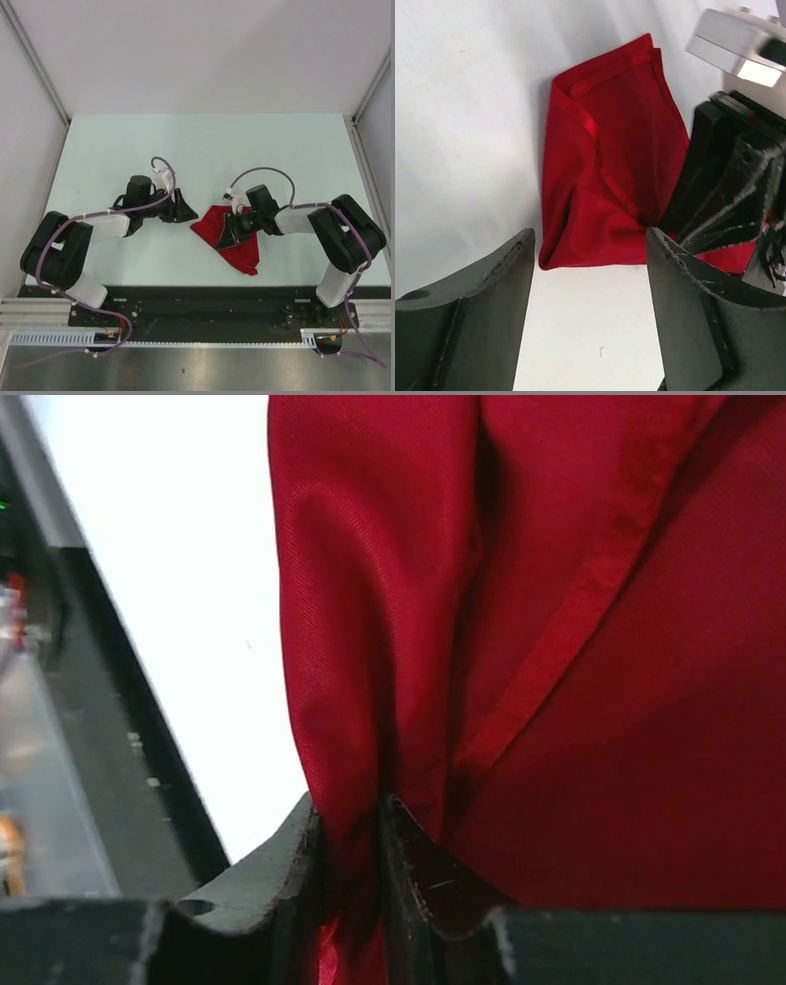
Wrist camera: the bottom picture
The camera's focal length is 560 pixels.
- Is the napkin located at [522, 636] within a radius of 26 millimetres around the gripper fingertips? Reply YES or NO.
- NO
